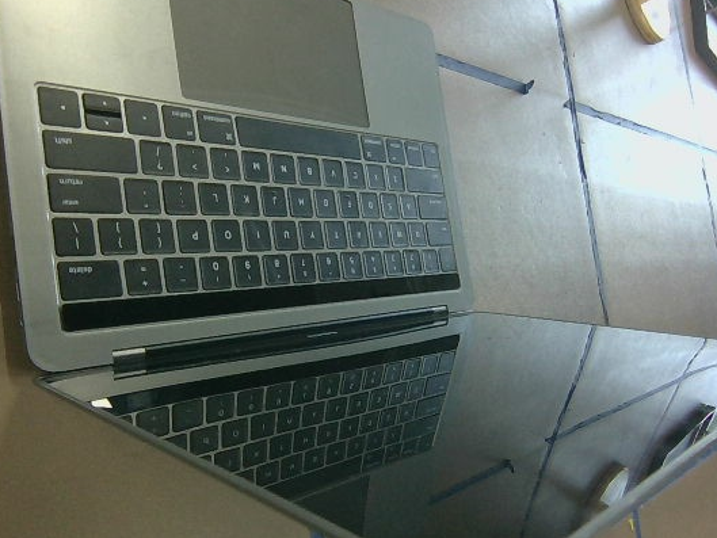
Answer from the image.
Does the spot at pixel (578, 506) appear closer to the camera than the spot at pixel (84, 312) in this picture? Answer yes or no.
yes
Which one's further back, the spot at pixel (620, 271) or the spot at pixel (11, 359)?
the spot at pixel (620, 271)
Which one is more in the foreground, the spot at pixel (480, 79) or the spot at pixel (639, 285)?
the spot at pixel (480, 79)
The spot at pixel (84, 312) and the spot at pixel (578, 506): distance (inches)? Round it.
8 in
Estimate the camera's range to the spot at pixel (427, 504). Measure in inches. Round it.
5 in
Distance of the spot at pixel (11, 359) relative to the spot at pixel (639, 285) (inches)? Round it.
25 in
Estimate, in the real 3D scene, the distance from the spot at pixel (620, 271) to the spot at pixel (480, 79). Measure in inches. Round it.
11 in
